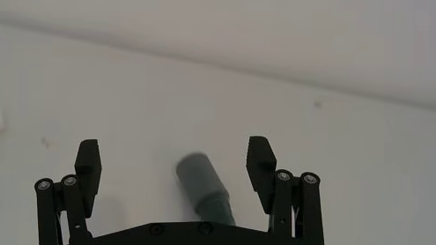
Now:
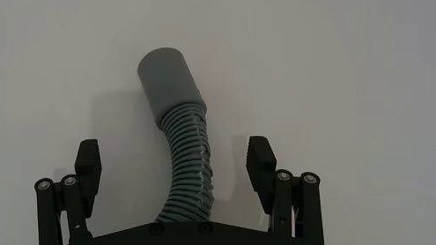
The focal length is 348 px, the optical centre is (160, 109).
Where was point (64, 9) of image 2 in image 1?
[110, 118]
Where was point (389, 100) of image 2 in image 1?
[360, 195]
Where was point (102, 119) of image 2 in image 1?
[149, 206]
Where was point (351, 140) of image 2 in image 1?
[337, 225]
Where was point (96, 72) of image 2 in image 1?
[140, 169]
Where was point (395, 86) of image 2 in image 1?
[363, 185]
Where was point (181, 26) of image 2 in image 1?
[201, 135]
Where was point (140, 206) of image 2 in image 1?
out of view
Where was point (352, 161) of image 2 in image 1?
[339, 241]
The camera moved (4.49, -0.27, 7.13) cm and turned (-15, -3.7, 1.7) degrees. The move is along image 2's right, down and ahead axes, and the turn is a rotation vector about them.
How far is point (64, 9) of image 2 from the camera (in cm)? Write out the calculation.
Same point in image 1: (110, 118)
Lens distortion: small
Corrected for the turn = (110, 118) rotated by (15, 3.7, -1.7) degrees = (131, 27)
Disparity in x = 131 - 64 = 67 px
Pixels from centre = 131 - 160 = -29 px
Depth = (focal length · move right - pixels from centre · move ahead) / disparity = (348 · 4.49 - (-29) · 7.13) / 67 = (1562.52 - (-206.77)) / 67 = 1769.29 / 67 = 26.4 cm
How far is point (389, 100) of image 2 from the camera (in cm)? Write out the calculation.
Same point in image 1: (360, 195)
Lens distortion: small
Corrected for the turn = (360, 195) rotated by (15, 3.7, -1.7) degrees = (386, 97)
Disparity in x = 386 - 389 = -3 px, too small to triangulate
Depth ≈ 20.8 cm
